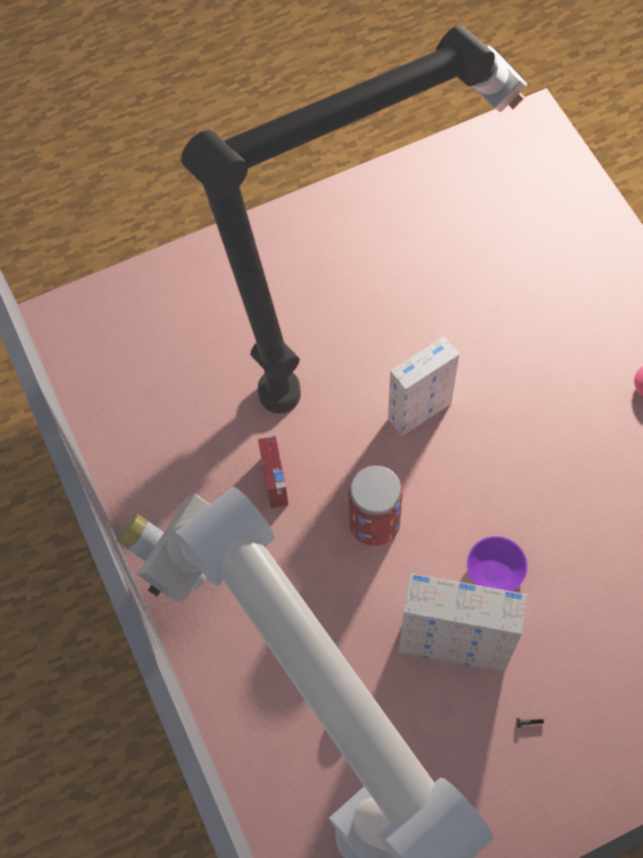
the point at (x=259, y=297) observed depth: 167 cm
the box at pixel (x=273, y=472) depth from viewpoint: 188 cm
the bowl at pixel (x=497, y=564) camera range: 188 cm
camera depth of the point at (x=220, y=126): 300 cm
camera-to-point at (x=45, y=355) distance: 206 cm
